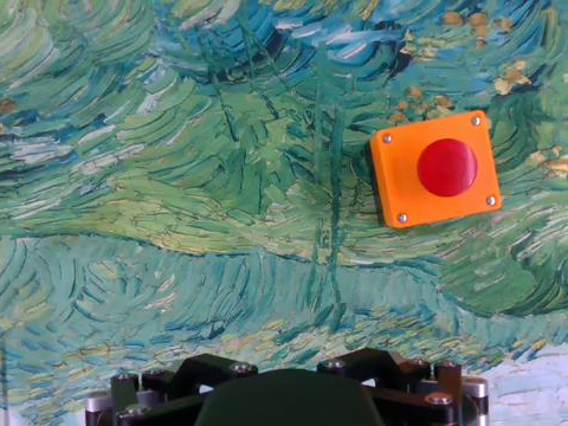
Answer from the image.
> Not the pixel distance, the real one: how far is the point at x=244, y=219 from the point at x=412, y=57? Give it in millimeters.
about 192 millimeters
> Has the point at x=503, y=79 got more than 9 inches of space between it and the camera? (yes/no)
yes
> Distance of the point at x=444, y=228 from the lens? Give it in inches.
about 17.4 inches
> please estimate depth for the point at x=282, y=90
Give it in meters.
about 0.441 meters
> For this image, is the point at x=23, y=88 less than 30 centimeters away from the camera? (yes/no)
no
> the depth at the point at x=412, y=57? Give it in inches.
about 17.4 inches
